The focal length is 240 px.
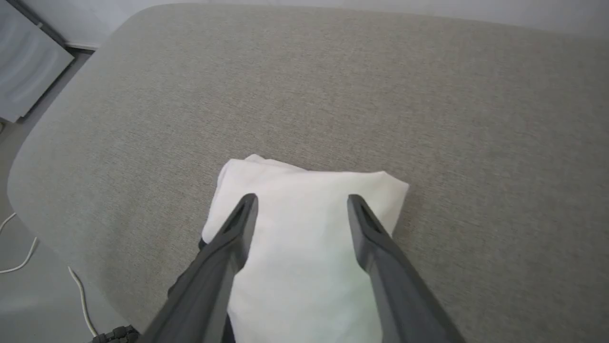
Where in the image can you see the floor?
[29,267]

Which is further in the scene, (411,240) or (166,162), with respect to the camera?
(166,162)

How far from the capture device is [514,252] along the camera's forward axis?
0.551ft

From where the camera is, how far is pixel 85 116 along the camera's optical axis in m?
0.357

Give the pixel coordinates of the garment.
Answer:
(305,228)

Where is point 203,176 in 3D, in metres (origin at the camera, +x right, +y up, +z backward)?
(-0.106, -0.008, -0.251)

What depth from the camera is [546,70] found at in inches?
9.27

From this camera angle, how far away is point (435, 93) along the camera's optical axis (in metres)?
0.240

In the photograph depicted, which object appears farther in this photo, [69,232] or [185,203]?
[69,232]

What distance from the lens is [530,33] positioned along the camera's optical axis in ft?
0.862

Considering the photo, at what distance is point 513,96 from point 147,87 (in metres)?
0.457

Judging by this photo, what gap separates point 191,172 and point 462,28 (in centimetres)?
36.6

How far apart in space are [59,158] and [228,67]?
294 mm

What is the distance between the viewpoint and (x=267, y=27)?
0.355 metres

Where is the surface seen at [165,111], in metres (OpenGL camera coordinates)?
(-0.180, 0.075, -0.306)

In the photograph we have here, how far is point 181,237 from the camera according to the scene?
23.7cm

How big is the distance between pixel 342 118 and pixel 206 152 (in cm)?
15.4

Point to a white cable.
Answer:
(83, 302)

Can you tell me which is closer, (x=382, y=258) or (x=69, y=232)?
(x=382, y=258)

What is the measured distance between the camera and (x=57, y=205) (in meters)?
0.315
